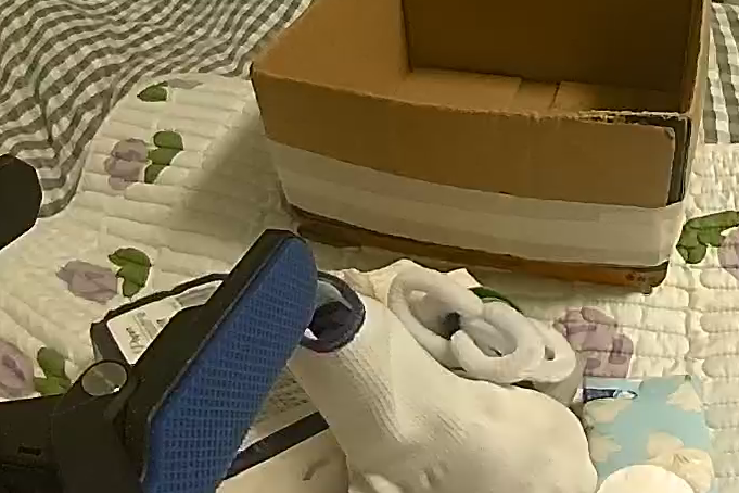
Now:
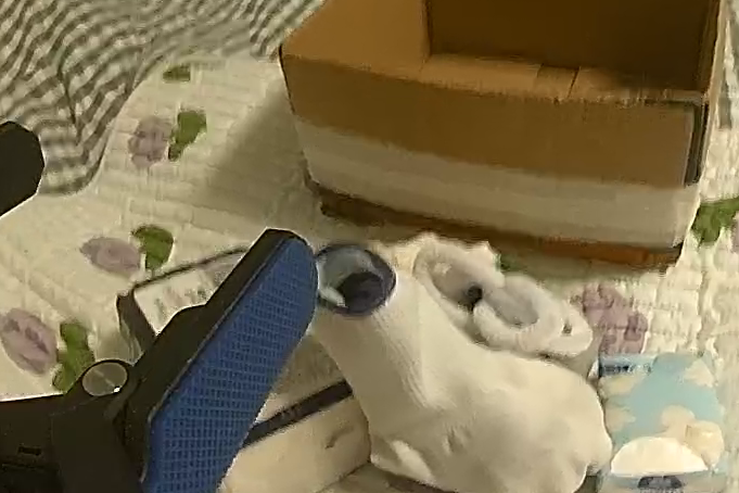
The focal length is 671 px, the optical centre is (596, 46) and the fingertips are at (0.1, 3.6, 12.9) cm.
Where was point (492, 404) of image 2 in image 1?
[469, 437]
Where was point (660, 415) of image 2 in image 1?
[646, 443]
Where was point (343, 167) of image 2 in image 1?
[319, 189]
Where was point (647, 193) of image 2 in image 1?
[630, 213]
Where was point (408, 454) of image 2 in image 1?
[386, 488]
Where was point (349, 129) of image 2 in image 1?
[325, 150]
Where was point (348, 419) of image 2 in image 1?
[325, 452]
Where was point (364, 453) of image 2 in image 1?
[341, 486]
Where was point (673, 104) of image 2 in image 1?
[654, 121]
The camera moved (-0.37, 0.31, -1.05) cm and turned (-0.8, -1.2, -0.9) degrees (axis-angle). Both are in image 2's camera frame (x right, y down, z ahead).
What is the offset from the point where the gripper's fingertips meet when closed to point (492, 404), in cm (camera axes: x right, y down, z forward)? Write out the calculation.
In image 1: (469, 437)
Lens distortion: too large to triangulate
Depth ≈ 20.1 cm
Right of the camera ≈ -3.5 cm
Down from the camera ≈ 12.1 cm
Offset = (right, down, depth) − fingertips = (-3.5, 12.1, 20.1) − (0.1, 3.6, 12.9) = (-3.6, 8.5, 7.2) cm
Would the fingertips close on that exact spot? no
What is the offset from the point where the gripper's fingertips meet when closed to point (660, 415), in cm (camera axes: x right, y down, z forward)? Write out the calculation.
In image 1: (646, 443)
Lens distortion: too large to triangulate
Depth ≈ 24.4 cm
Right of the camera ≈ 2.6 cm
Down from the camera ≈ 15.1 cm
Offset = (right, down, depth) − fingertips = (2.6, 15.1, 24.4) − (0.1, 3.6, 12.9) = (2.5, 11.5, 11.5) cm
Would the fingertips close on that exact spot? no
